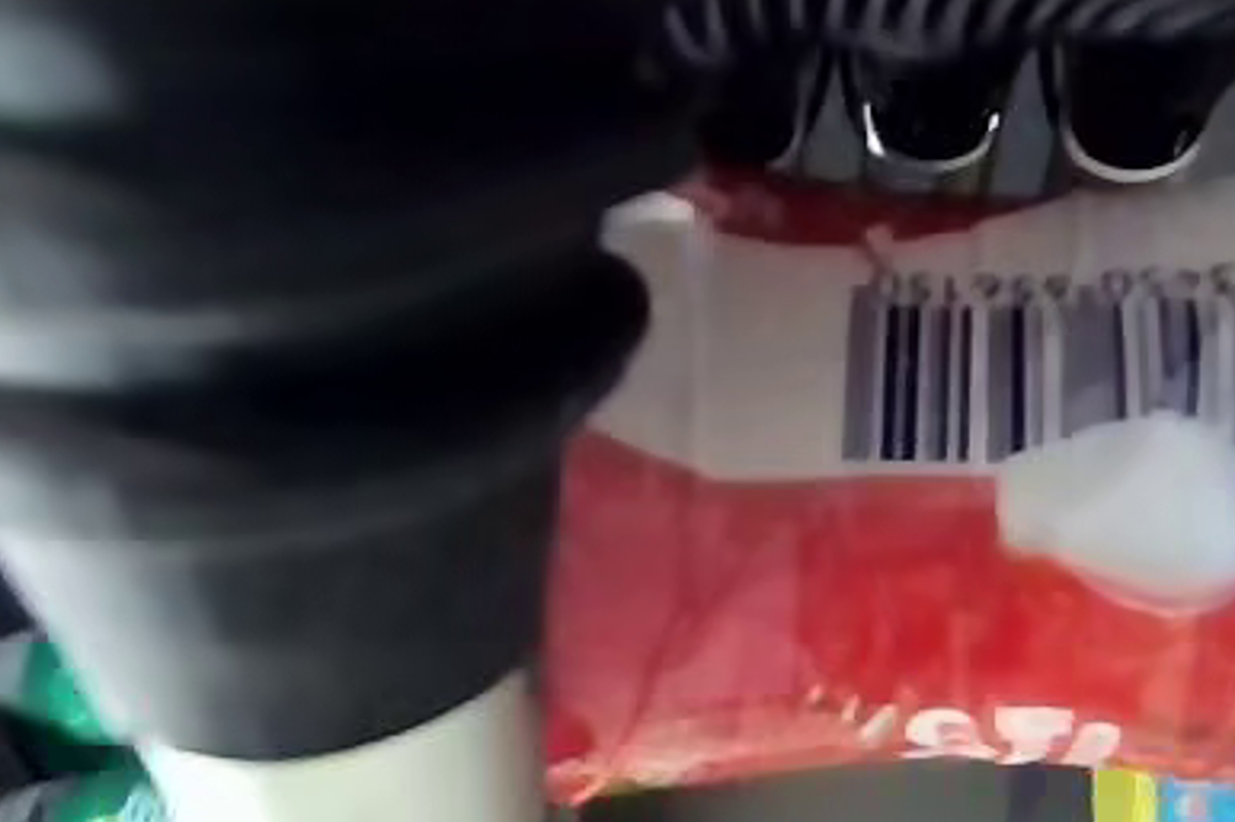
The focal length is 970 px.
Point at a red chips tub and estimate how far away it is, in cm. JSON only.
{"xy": [1159, 481], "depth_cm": 8.2}
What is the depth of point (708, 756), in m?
0.09
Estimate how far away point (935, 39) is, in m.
0.08
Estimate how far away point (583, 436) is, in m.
0.08
